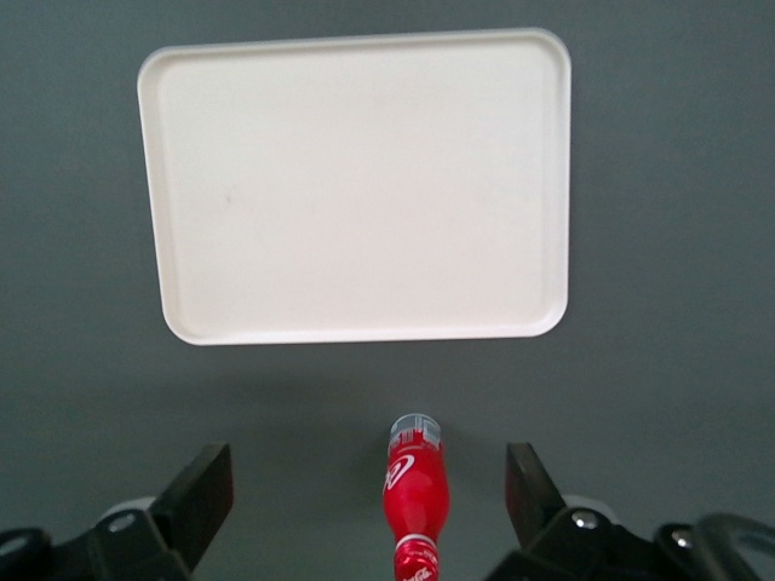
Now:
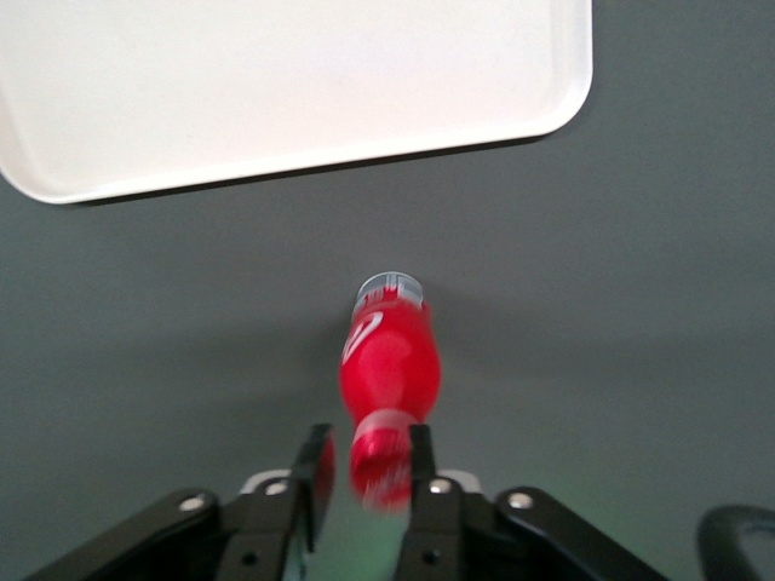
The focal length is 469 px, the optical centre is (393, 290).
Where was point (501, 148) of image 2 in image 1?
[503, 340]
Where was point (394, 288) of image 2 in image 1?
[420, 431]
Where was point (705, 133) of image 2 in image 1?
[644, 345]
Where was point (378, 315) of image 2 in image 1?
[411, 457]
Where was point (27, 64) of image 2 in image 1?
[197, 256]
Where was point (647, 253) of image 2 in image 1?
[602, 421]
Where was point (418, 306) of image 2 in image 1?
[436, 447]
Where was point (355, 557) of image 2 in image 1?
out of view
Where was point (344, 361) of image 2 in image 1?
[386, 490]
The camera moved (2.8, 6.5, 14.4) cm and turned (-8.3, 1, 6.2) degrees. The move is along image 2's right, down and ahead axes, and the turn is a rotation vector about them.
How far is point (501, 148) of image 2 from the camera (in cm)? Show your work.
In image 1: (503, 340)
Lens distortion: small
With the camera's turn undone = (503, 340) rotated by (8.3, -1, -6.2) degrees = (495, 260)
Shift in y = 260 − 148 = 112 px
Pixels from centre = 260 − 290 = -30 px
Depth = (focal length × move down − pixels from centre × move ahead) ÷ shift = (469 × 6.5 − (-30) × 14.4) ÷ 112 = (3048.5 − (-432)) ÷ 112 = 3480.5 ÷ 112 = 31.1 cm
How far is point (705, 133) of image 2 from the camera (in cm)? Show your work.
In image 1: (644, 345)
Lens distortion: small
With the camera's turn undone = (644, 345) rotated by (8.3, -1, -6.2) degrees = (634, 250)
Shift in y = 250 − 133 = 117 px
Pixels from centre = 250 − 290 = -40 px
Depth = (focal length × move down − pixels from centre × move ahead) ÷ shift = (469 × 6.5 − (-40) × 14.4) ÷ 117 = (3048.5 − (-576)) ÷ 117 = 3624.5 ÷ 117 = 31.0 cm
